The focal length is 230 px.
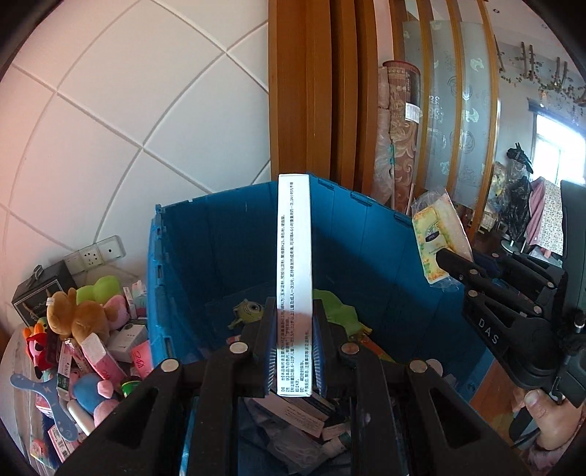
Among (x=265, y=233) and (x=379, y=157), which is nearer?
(x=265, y=233)

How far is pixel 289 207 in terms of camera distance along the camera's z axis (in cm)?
12.3

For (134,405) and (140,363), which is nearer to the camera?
(134,405)

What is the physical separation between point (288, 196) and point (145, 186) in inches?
26.69

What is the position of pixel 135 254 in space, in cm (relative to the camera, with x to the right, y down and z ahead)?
(-54.7, 2.4, 65.4)

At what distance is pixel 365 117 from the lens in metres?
0.786

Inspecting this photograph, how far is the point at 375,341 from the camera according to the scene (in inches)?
18.21

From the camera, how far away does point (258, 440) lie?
10.80 inches

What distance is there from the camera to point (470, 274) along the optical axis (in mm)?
118

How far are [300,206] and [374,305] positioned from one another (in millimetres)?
402

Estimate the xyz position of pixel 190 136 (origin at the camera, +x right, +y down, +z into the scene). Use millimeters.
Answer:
(-322, -354, 608)

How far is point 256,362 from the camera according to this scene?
0.073 m

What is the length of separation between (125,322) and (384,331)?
0.635m

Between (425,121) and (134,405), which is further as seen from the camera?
(425,121)

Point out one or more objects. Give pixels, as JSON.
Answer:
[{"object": "window", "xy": [556, 146]}]

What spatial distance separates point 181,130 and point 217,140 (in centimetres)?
13.2

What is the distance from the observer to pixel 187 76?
1.629ft

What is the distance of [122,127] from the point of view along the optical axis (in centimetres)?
45.9
